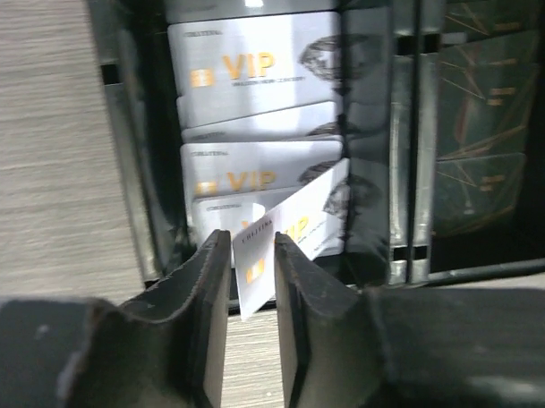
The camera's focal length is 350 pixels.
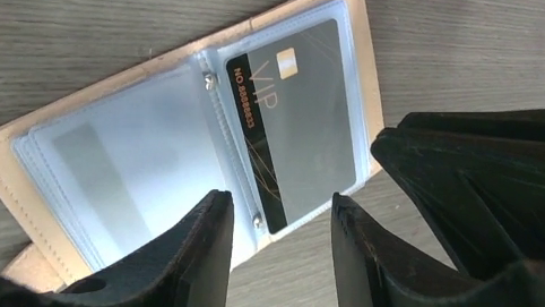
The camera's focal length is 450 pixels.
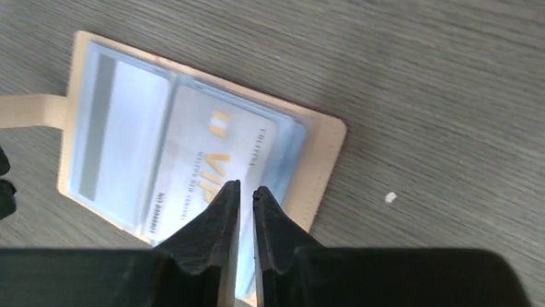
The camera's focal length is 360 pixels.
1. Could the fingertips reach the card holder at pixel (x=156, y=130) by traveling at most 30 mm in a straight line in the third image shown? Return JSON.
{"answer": false}
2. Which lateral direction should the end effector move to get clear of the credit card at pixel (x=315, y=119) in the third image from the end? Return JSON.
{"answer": "left"}
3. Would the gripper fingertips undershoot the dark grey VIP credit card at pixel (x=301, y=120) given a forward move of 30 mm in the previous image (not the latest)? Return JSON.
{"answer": true}
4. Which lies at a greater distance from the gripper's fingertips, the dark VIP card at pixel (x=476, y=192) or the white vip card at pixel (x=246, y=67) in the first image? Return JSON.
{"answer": "dark VIP card"}
